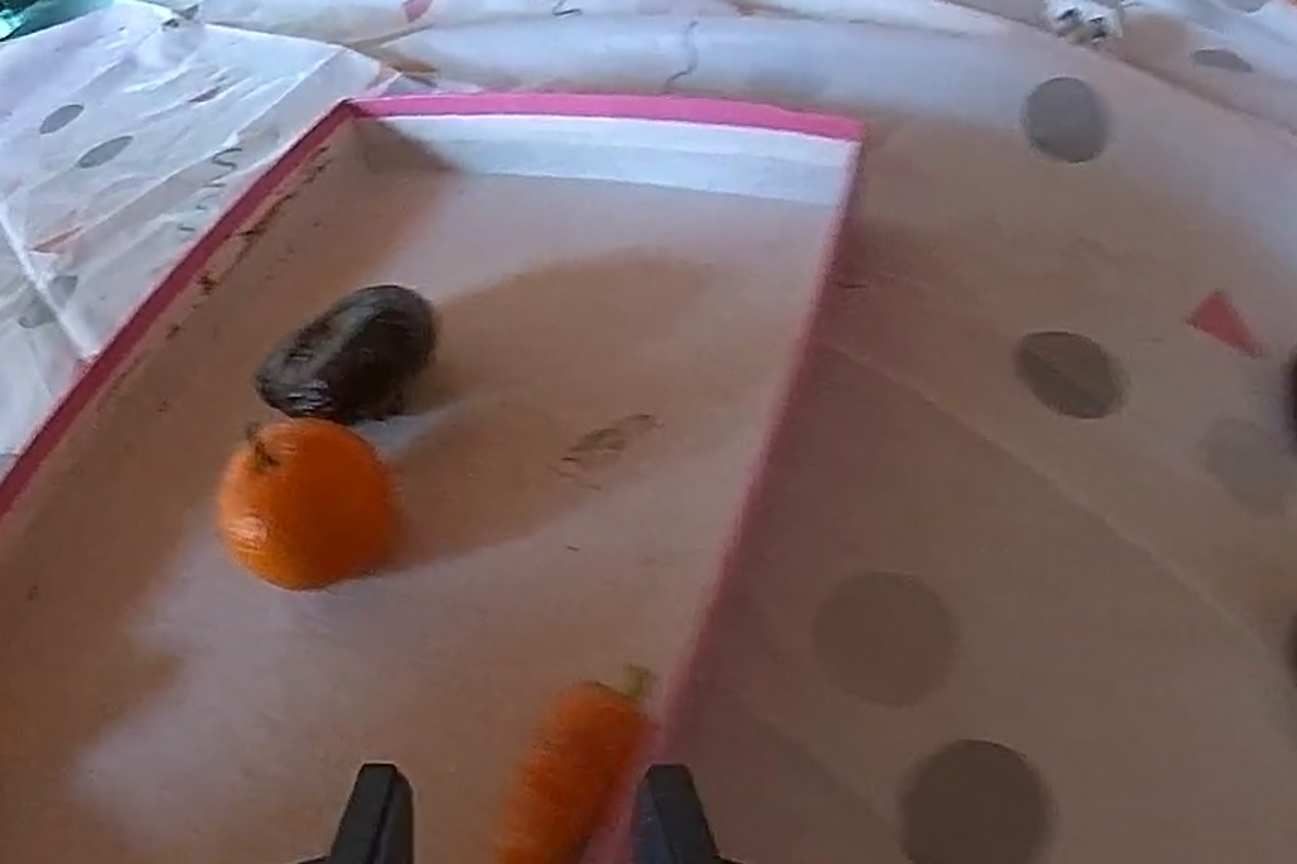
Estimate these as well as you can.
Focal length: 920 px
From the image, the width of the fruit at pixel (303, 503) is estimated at 38 mm.
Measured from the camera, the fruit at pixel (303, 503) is 187 mm away.
